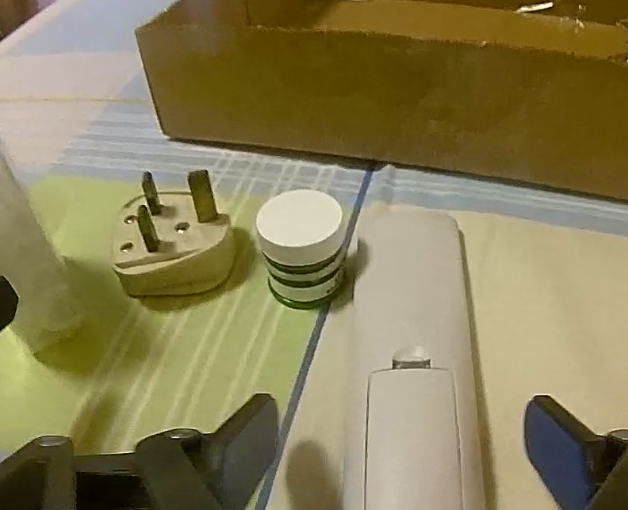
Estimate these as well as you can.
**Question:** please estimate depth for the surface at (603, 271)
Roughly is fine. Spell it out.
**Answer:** Twenty centimetres.

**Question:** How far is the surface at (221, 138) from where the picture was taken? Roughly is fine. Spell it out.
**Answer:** Twenty-nine centimetres.

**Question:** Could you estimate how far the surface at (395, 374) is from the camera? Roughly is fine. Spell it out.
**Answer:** Seventeen centimetres.

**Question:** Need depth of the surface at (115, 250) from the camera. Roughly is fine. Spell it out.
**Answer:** Twenty-two centimetres.

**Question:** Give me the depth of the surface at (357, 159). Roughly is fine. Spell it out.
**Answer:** Twenty-eight centimetres.

